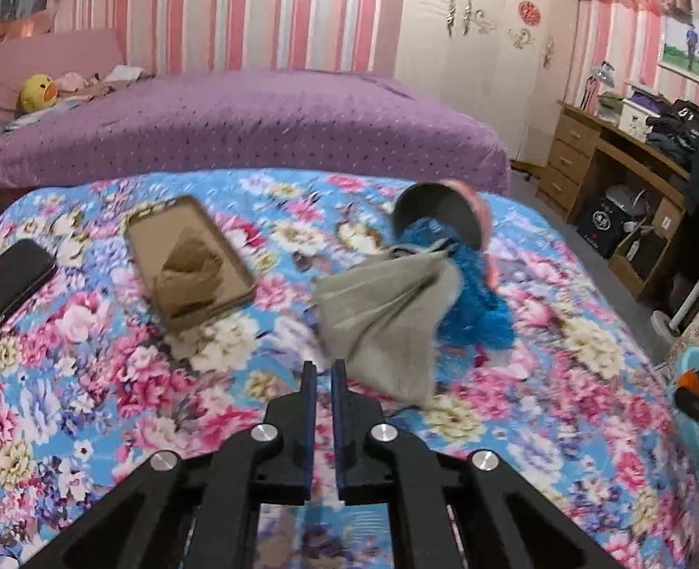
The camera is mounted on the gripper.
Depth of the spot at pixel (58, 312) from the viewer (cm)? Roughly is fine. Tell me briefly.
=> The spot at pixel (58, 312) lies at roughly 17 cm from the camera.
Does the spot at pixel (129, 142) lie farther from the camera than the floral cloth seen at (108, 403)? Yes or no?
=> Yes.
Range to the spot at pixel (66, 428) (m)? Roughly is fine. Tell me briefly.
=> The distance between the lens and the spot at pixel (66, 428) is 0.12 m.
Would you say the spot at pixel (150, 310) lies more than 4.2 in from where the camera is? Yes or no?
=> Yes.
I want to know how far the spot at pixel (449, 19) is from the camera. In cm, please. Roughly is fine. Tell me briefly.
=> The camera is separated from the spot at pixel (449, 19) by 163 cm.
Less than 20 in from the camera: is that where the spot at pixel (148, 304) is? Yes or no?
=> Yes.
